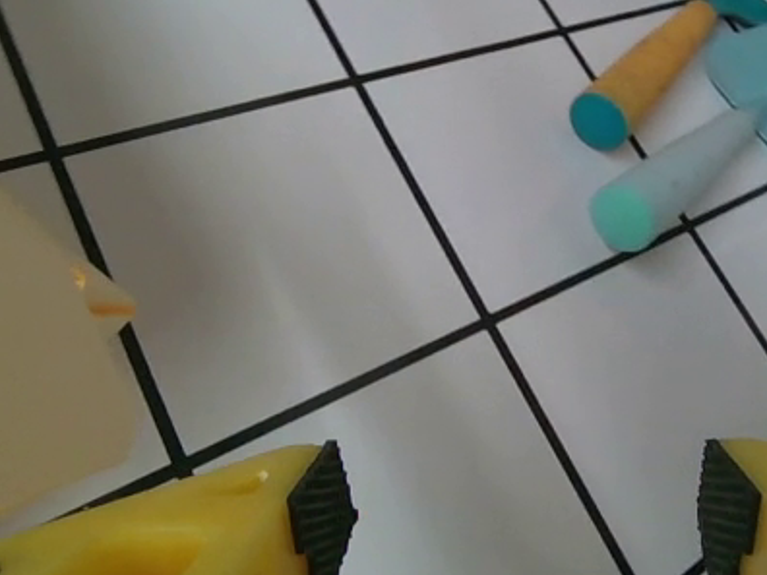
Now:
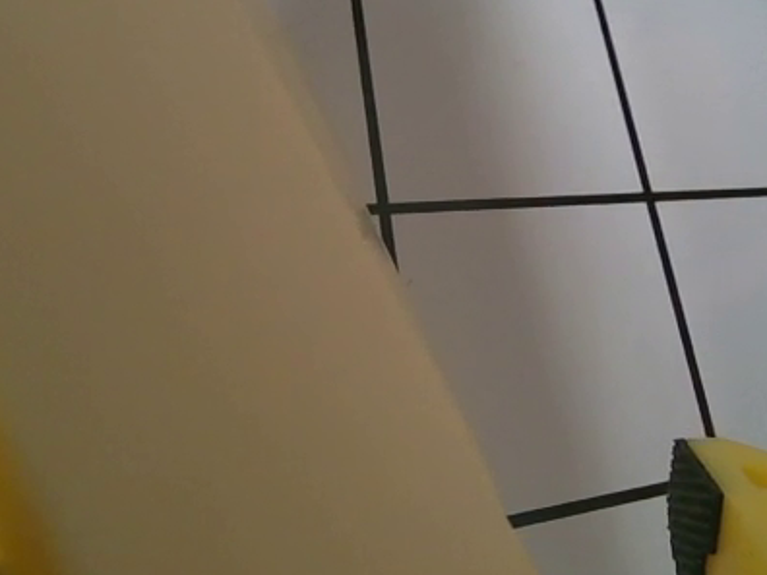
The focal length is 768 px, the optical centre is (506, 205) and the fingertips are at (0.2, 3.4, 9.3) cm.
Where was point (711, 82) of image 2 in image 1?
out of view
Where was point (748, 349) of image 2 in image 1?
[490, 196]
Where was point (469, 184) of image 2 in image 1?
[150, 109]
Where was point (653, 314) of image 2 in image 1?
[385, 189]
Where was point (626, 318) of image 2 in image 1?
[357, 199]
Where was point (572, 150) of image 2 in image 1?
[259, 53]
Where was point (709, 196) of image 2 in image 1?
[421, 66]
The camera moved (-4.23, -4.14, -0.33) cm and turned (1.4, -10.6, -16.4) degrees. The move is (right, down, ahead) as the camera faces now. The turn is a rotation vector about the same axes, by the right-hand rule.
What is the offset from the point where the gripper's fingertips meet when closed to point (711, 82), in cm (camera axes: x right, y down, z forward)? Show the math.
Same point in image 1: out of view, so can't triangulate
Depth by eye ≈ 31.9 cm
Right of the camera = (x − centre x) × depth / focal length = (711 − 506) × 31.9 / 768 = 8.5 cm
Down from the camera = (y − centre y) × depth / focal length = (82 − 205) × 31.9 / 768 = -5.1 cm
From the fingertips = (right, down, depth) − fingertips = (8.5, -5.1, 31.9) − (0.2, 3.4, 9.3) = (8.3, -8.5, 22.6) cm
Between the fingers? no
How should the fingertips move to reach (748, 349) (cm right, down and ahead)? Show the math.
Same point in image 1: (490, 196)
Lens distortion: small
Corrected for the turn = (490, 196) rotated by (-1.4, 10.6, 16.4) degrees = (632, 231)
Shift in y = 231 − 349 = -118 px
Pixels from centre = 231 − 205 = 26 px
Depth = (focal length × move down − pixels from centre × move ahead) / shift = (768 × (-4.14) − 26 × (-0.33)) / (-118) = (-3179.52 − (-8.58)) / (-118) = -3170.94 / (-118) = 26.9 cm
Right of the camera = (x − centre x) × depth / focal length = (748 − 506) × 26.9 / 768 = 8.5 cm
Down from the camera = (y − centre y) × depth / focal length = (349 − 205) × 26.9 / 768 = 5.0 cm
From the fingertips = (right, down, depth) − fingertips = (8.5, 5.0, 26.9) − (0.2, 3.4, 9.3) = (8.3, 1.6, 17.6) cm
Between the fingers? no
